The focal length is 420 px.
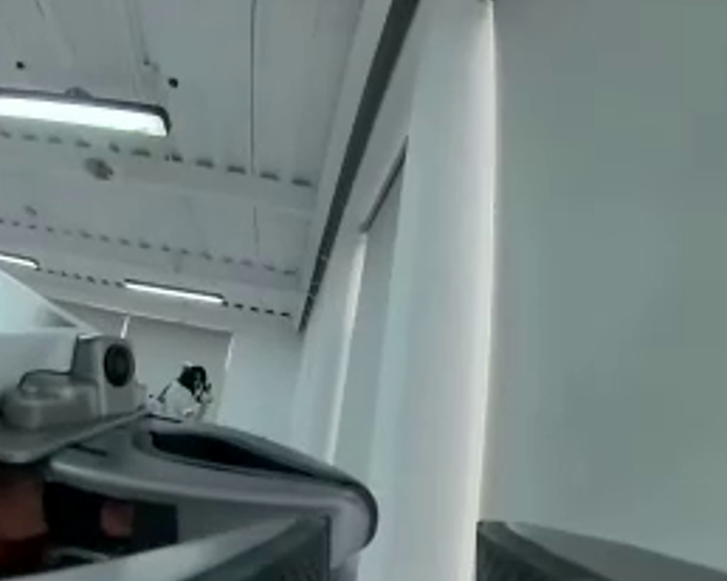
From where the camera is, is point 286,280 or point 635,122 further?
point 286,280

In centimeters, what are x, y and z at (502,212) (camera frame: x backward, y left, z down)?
(-83.4, -28.1, -16.0)

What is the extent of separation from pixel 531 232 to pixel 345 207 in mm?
1992

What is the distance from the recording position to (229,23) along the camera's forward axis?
1692mm

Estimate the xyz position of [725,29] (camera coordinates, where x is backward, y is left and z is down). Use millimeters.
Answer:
(-329, -379, -290)

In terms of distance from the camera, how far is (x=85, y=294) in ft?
14.821

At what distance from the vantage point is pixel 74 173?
9.157ft

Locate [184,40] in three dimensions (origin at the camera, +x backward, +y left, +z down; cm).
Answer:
(-178.0, 83.5, -113.9)

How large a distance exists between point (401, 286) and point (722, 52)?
0.679m

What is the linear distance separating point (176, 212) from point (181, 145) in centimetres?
83.2

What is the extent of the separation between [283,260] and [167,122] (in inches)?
74.37

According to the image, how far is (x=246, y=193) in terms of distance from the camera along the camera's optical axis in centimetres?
271.3

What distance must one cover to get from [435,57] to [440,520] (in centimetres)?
108.3

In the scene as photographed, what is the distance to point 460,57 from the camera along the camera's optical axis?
1040 millimetres

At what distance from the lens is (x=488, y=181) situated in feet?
3.011

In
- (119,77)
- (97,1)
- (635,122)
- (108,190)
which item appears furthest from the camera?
(108,190)

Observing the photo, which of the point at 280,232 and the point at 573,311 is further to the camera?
the point at 280,232

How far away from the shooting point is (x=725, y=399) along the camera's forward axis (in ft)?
0.976

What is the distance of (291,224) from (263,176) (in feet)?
1.722

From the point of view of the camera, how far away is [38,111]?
176.9cm

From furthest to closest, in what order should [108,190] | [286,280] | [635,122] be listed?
1. [286,280]
2. [108,190]
3. [635,122]

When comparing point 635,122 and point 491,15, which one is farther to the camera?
point 491,15

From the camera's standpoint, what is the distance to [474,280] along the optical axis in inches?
32.96
